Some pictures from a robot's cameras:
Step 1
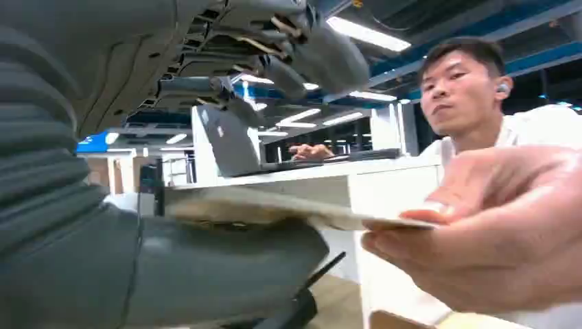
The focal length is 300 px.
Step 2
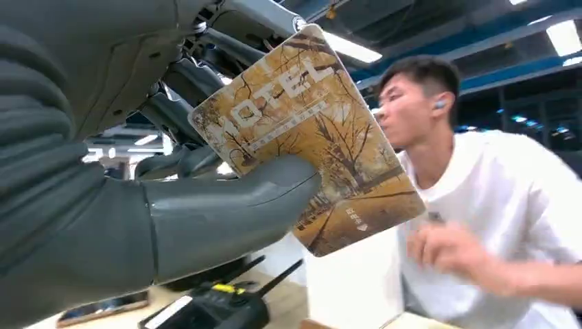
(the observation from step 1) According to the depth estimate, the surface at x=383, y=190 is 40.4 cm from the camera.
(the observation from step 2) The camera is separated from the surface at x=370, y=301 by 47.3 cm.
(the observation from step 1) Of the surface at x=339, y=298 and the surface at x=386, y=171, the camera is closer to the surface at x=386, y=171.
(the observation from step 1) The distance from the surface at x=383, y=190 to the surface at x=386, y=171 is 2.7 cm.
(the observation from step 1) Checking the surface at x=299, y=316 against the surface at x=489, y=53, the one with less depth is the surface at x=299, y=316.
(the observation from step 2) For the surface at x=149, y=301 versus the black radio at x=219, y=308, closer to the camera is the black radio at x=219, y=308.
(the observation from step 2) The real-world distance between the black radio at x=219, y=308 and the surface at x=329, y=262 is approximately 19.2 cm.
